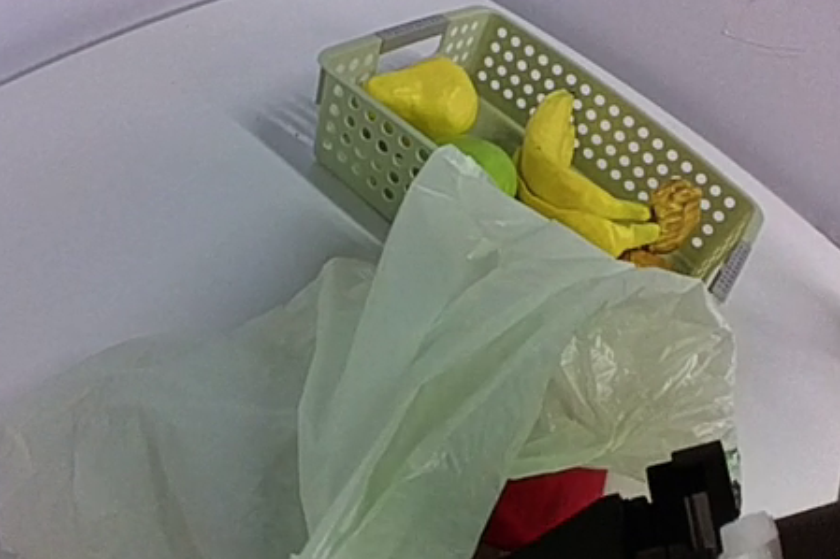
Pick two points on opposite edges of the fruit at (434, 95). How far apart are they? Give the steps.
Actual span ≈ 6.5 cm
Endpoints: (400, 70), (473, 123)
Span in pixels = √((473 − 400)² + (123 − 70)²) = 90 px
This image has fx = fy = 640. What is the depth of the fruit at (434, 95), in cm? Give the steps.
Depth = focal length × actual span ÷ span in pixels = 640 × 6.5 ÷ 90 = 46.2 cm
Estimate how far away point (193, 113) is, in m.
0.455
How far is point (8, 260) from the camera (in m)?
0.336
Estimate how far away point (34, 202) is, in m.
0.366
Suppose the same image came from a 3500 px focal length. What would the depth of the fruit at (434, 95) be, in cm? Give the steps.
Depth = focal length × actual span ÷ span in pixels = 3500 × 6.5 ÷ 90 = 252.8 cm
